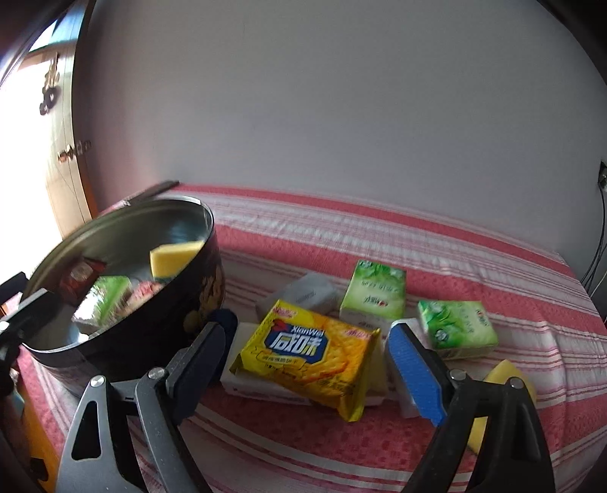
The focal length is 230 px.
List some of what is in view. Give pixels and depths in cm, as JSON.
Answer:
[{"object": "striped cloth", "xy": [436, 243], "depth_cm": 31.8}, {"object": "yellow cracker packet", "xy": [311, 355], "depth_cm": 12.3}]

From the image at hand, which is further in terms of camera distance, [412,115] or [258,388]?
[412,115]

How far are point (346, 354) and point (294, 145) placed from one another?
1.410 ft

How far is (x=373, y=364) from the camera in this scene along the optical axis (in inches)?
5.33

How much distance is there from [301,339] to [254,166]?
457 millimetres

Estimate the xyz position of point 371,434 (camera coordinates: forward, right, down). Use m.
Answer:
(0.117, 0.042, 0.113)

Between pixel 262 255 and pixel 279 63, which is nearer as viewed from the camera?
pixel 262 255

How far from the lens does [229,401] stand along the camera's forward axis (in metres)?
0.14

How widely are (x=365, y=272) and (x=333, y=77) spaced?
373mm

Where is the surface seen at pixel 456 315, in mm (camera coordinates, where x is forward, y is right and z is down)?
(165, 127, 46)

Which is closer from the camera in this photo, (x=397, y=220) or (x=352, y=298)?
(x=352, y=298)

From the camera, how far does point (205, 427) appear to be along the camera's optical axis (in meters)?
0.12

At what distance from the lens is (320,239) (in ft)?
1.04

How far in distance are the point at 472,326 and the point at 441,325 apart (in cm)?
3.3

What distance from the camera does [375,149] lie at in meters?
0.40

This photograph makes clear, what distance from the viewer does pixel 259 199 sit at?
43.5 centimetres

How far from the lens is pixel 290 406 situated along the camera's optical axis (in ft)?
0.45

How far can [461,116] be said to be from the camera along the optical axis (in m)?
0.30
